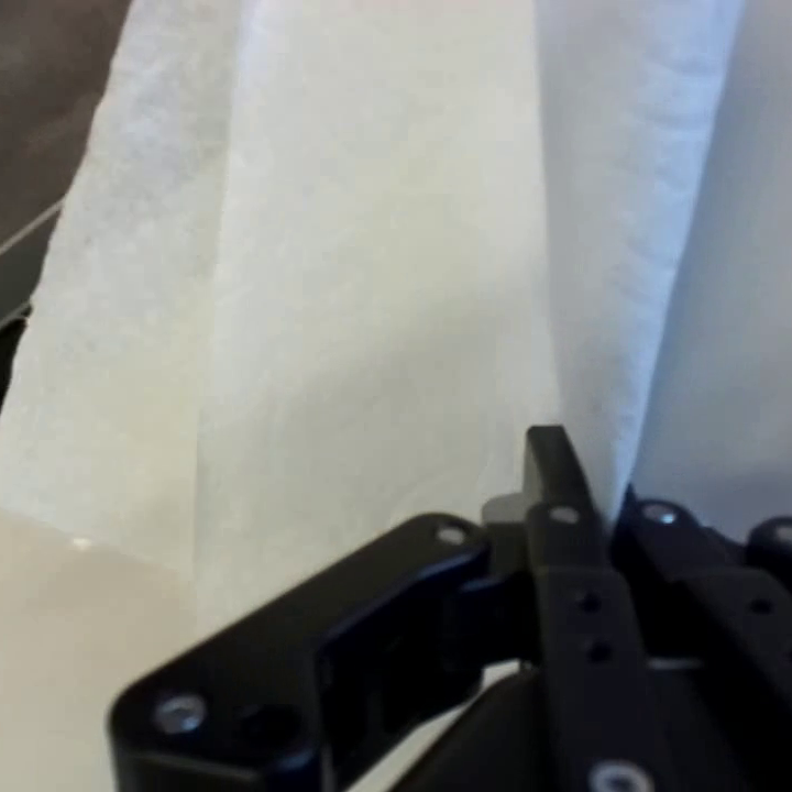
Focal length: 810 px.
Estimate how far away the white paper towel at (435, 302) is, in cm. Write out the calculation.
True size: about 13.1 cm
Opposite edges: (64, 215), (655, 354)
Size in pixels = sqrt((655 - 64)^2 + (354 - 215)^2) = 607 px
Depth = focal length * true size / size in pixels = 810 * 13.1 / 607 = 17.5 cm
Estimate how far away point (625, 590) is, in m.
0.100
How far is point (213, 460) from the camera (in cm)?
18.4
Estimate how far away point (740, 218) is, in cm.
16.4
